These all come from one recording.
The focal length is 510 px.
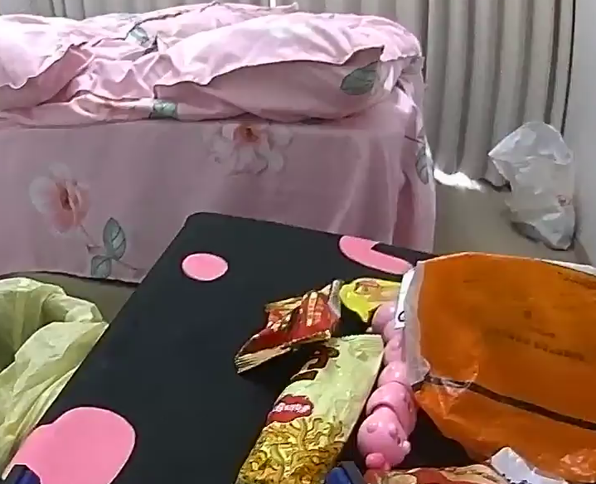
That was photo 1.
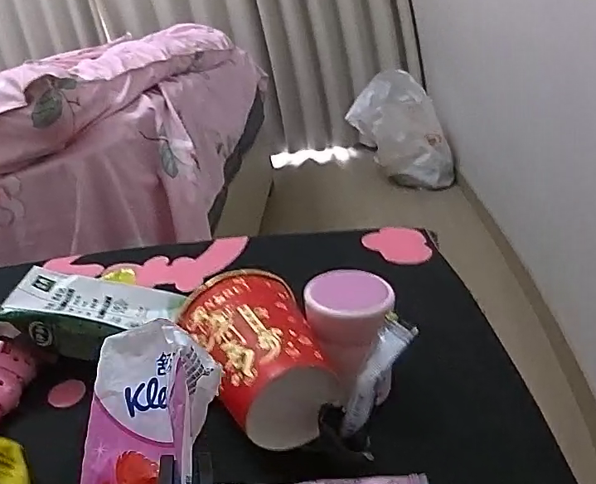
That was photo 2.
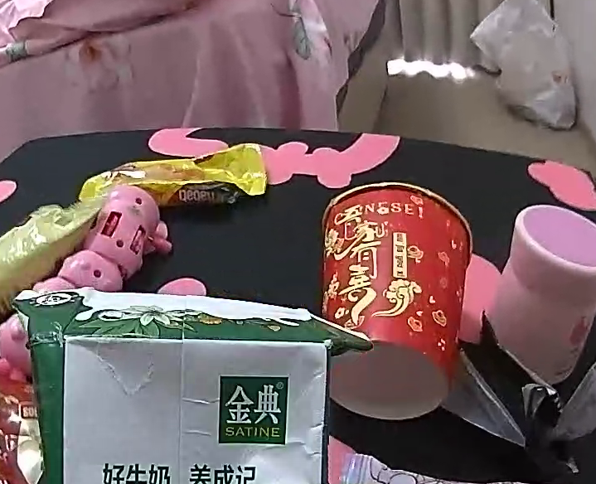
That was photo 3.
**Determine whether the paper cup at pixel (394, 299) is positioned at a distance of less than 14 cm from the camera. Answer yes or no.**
No.

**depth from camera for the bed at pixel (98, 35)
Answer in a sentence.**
The distance between the camera and the bed at pixel (98, 35) comes out to 54.2 cm.

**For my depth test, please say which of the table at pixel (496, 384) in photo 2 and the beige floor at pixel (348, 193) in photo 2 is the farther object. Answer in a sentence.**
Of the table at pixel (496, 384) in photo 2 and the beige floor at pixel (348, 193) in photo 2, the one farther from the camera is the beige floor.

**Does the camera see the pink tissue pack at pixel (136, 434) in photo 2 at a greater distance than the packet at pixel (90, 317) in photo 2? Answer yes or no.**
No.

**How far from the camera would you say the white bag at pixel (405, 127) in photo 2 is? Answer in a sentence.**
The distance from the camera to the white bag at pixel (405, 127) in photo 2 is 183.5 cm.

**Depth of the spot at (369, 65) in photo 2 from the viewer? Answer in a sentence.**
Measured from the camera, the spot at (369, 65) in photo 2 is 223.5 cm away.

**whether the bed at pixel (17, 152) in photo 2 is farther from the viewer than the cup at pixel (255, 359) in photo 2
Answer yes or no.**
Yes.

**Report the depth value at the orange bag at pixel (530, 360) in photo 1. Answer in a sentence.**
Measured from the camera, the orange bag at pixel (530, 360) in photo 1 is 26.4 cm away.

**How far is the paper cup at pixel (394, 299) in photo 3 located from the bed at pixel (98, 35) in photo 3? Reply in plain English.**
Straight-line distance, the paper cup at pixel (394, 299) in photo 3 to the bed at pixel (98, 35) in photo 3: 51.8 cm.

